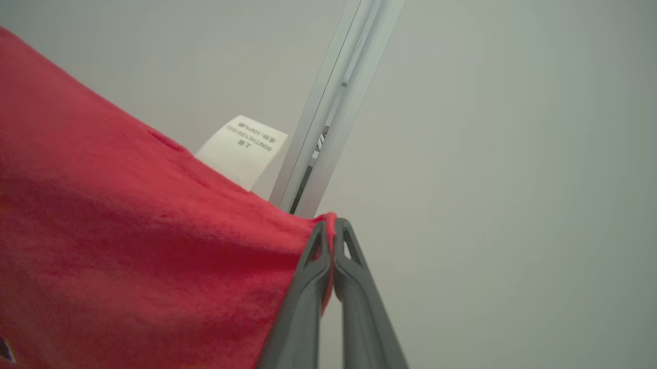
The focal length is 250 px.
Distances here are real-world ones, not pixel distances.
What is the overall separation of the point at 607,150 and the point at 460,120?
7.16 inches

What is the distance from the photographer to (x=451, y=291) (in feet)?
1.165

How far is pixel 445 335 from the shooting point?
1.169 feet

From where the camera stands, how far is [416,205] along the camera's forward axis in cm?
36.4

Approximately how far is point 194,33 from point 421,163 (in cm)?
42.3

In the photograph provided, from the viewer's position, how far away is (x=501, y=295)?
0.343 meters

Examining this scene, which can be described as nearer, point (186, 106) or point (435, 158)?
point (435, 158)

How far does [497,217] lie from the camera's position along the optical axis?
13.50 inches

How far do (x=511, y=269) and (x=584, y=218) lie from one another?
113mm

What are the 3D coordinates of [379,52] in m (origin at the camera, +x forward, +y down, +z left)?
(0.337, -0.205, -0.069)

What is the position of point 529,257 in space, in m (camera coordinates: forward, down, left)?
(0.336, 0.071, -0.272)

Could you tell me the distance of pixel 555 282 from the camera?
0.329 m

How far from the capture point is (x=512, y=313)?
1.115ft

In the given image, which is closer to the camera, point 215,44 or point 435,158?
point 435,158

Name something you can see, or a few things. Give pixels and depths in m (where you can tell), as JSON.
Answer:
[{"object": "white care label", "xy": [242, 148]}, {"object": "similar rail", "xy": [333, 102], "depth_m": 0.354}]

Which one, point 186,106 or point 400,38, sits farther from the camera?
point 186,106

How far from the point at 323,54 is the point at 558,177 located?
363 mm

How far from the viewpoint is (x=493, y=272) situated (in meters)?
0.345
